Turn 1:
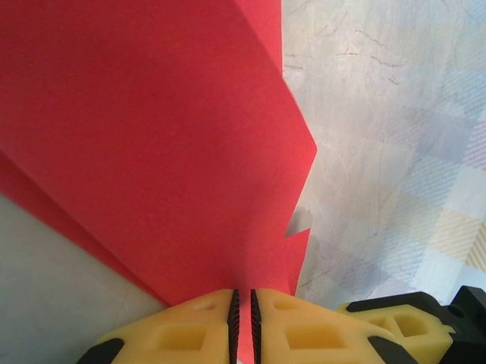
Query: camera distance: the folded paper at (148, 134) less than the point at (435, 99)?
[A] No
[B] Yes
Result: B
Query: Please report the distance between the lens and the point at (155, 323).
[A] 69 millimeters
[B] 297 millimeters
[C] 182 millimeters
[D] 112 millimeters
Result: A
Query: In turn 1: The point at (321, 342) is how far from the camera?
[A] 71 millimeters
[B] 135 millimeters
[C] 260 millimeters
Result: A
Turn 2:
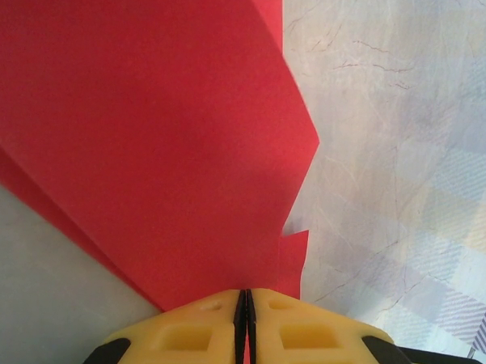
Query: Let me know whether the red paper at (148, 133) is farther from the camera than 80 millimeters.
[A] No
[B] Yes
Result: A
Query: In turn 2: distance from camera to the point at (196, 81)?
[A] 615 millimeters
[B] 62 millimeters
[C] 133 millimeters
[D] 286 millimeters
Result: B
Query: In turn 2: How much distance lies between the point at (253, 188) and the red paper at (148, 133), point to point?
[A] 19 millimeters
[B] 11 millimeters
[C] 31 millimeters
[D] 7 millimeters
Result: C
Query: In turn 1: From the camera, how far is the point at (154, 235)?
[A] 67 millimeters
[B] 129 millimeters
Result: A
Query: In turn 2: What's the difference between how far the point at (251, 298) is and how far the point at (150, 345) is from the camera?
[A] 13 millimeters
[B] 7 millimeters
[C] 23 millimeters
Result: C
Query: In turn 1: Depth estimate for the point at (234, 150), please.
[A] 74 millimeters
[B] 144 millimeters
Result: A
